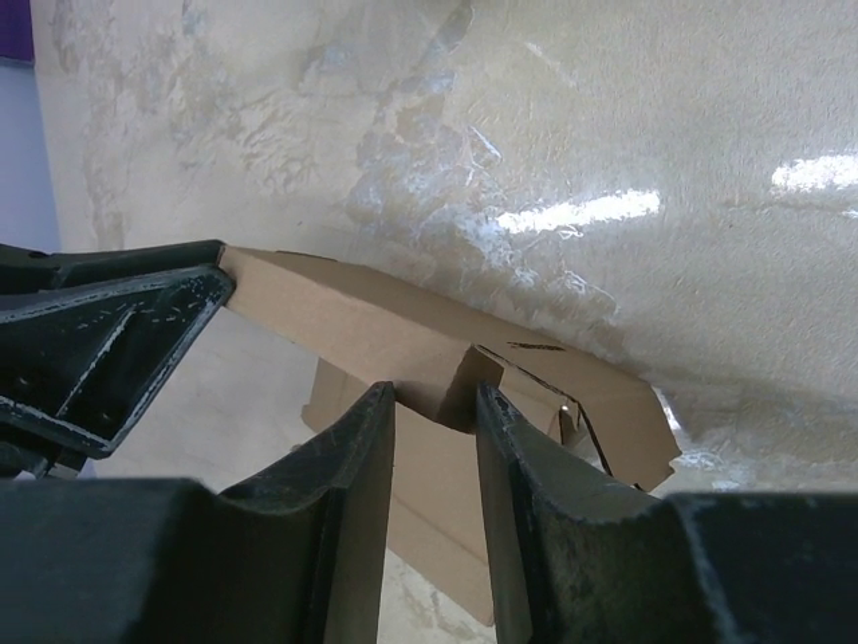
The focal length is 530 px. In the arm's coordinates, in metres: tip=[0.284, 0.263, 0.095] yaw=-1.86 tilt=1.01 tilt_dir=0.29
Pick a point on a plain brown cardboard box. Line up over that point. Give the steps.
Plain brown cardboard box: at (373, 325)
Going straight down, the gripper lands at: (434, 393)
Error right in the picture ≈ -0.028 m
Error up in the picture ≈ 0.018 m
Picture right, in the arm's axes = (cos(yaw), sin(yaw)) = (cos(-1.86), sin(-1.86)) = (-0.285, -0.958)
Picture up, in the arm's axes = (-sin(yaw), cos(yaw)) = (0.958, -0.285)
Move = error right × picture right + error up × picture up = -0.028 × (-0.285, -0.958) + 0.018 × (0.958, -0.285) = (0.025, 0.022) m
Goal = tip + move = (0.284, 0.263) + (0.025, 0.022) = (0.309, 0.285) m
Distance to move = √(0.025² + 0.022²) = 0.033 m
Lined up already (within 0.02 m)? 0.033 ≥ 0.02, so no
